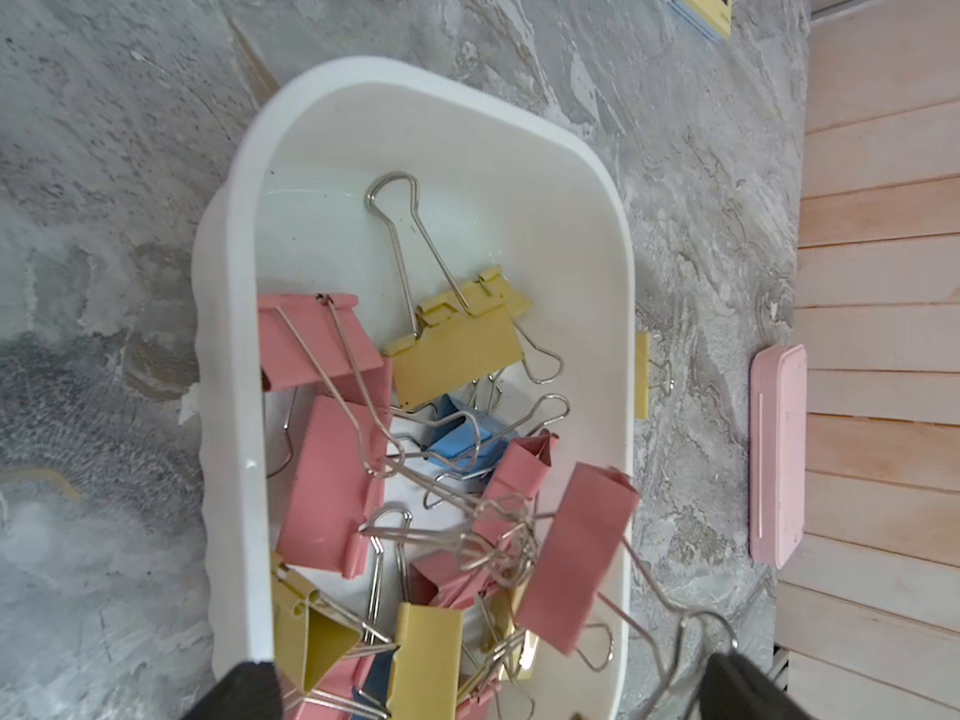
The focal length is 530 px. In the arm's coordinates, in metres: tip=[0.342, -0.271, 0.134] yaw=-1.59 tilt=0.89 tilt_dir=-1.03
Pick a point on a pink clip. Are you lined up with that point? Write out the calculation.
Pink clip: pixel (596, 510)
Going straight down, the gripper lands at: (268, 545)
Offset right in the image: about 0.077 m
Offset up in the image: about 0.006 m
Image right, in the arm's axes = (cos(yaw), sin(yaw)) = (cos(-1.59), sin(-1.59)) = (-0.019, -1.000)
Image up, in the arm's axes = (-sin(yaw), cos(yaw)) = (1.000, -0.019)
Move = offset right * image right + offset up * image up = 0.077 * (-0.019, -1.000) + 0.006 * (1.000, -0.019) = (0.005, -0.077) m
Target = tip + move = (0.342, -0.271) + (0.005, -0.077) = (0.347, -0.348) m
Distance to move = sqrt(0.005^2 + (-0.077)^2) = 0.077 m
Lined up (within 0.02 m)? 0.077 >= 0.02, so no
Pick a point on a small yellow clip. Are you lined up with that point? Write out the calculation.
Small yellow clip: pixel (428, 658)
Going straight down, the gripper lands at: (268, 545)
Offset right in the image: about 0.057 m
Offset up in the image: about -0.054 m
Image right, in the arm's axes = (cos(yaw), sin(yaw)) = (cos(-1.59), sin(-1.59)) = (-0.019, -1.000)
Image up, in the arm's axes = (-sin(yaw), cos(yaw)) = (1.000, -0.019)
Move = offset right * image right + offset up * image up = 0.057 * (-0.019, -1.000) + (-0.054) * (1.000, -0.019) = (-0.055, -0.056) m
Target = tip + move = (0.342, -0.271) + (-0.055, -0.056) = (0.287, -0.327) m
Distance to move = sqrt((-0.055)^2 + (-0.056)^2) = 0.078 m
Lined up (within 0.02 m)? 0.078 >= 0.02, so no
